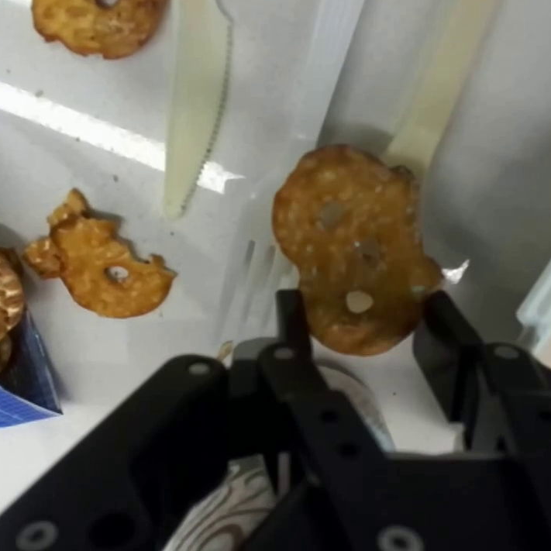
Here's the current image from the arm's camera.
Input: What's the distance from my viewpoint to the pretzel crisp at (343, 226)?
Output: Around 15.7 cm.
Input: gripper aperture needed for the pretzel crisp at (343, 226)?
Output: Around 3.6 cm.
